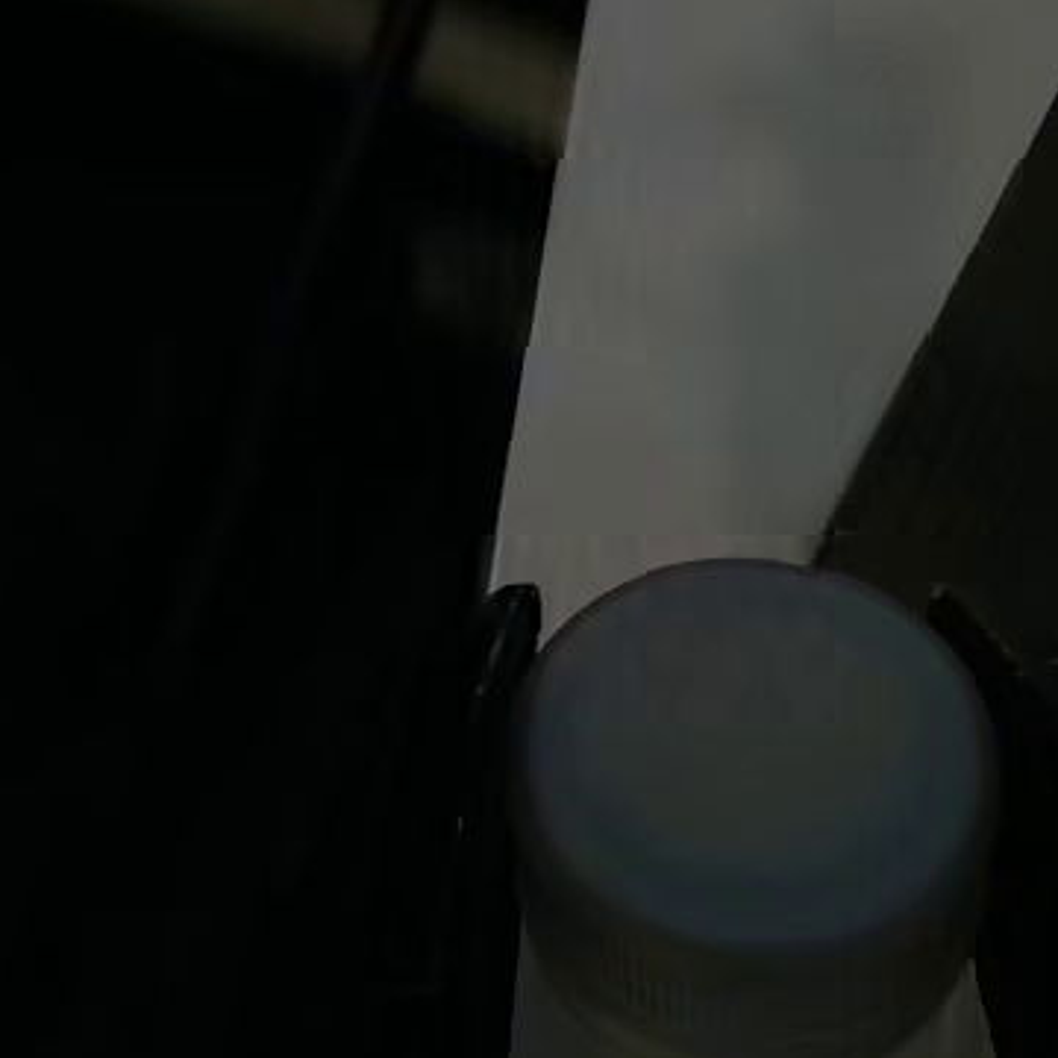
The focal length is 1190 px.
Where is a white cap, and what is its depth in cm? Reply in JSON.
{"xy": [753, 750], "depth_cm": 8.4}
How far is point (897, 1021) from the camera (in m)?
0.080
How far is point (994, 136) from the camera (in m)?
0.372
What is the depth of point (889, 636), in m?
0.093
